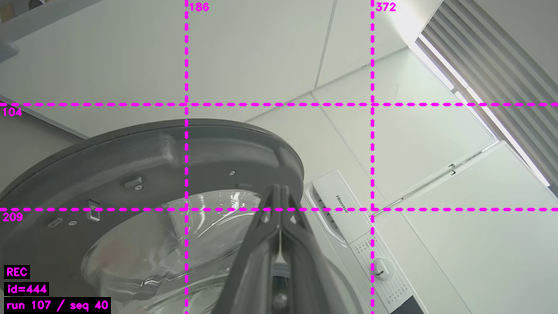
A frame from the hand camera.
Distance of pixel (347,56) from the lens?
105.2 cm
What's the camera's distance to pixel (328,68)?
107.0 cm
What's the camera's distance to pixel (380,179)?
104.0 cm
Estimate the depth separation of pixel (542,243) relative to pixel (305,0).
16.8 cm
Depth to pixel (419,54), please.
116.9 cm
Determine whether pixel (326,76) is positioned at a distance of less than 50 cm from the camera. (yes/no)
no
